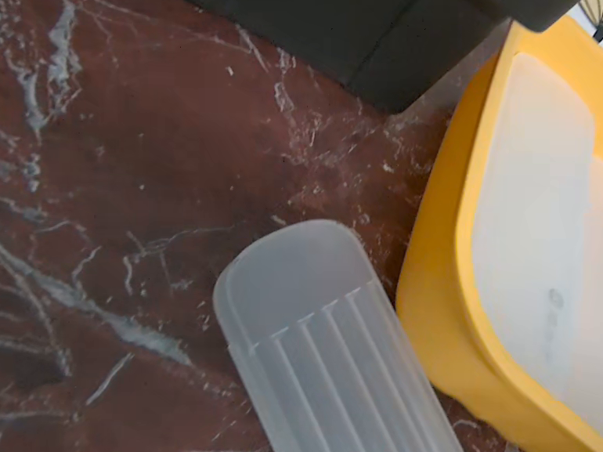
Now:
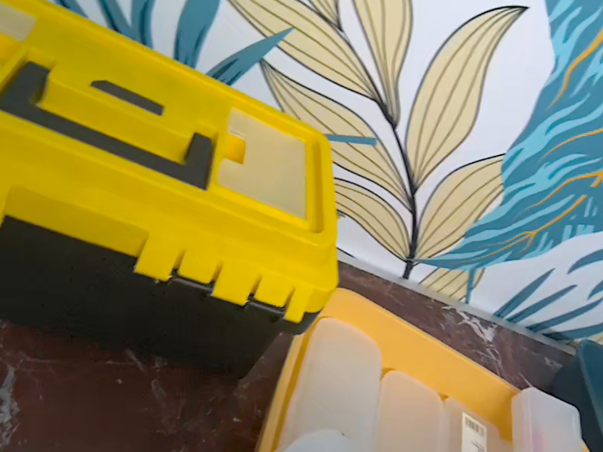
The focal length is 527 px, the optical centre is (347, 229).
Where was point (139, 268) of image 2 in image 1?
out of view
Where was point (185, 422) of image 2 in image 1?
[321, 153]
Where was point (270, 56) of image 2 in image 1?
out of view
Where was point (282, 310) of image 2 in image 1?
out of view
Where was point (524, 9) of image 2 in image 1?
out of view
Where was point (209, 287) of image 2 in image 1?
out of view
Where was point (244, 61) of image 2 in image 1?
out of view
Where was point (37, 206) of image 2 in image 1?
out of view
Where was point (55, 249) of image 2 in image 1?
out of view
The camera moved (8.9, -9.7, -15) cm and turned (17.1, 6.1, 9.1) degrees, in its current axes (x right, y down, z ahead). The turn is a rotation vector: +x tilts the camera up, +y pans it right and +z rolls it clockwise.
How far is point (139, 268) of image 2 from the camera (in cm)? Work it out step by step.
Same point in image 1: out of view, so can't triangulate
Depth by eye ≈ 33.9 cm
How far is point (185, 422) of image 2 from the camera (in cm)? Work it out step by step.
Same point in image 1: (321, 153)
Lens distortion: small, but non-square pixels can throw off triangulation
Depth by eye ≈ 43.2 cm
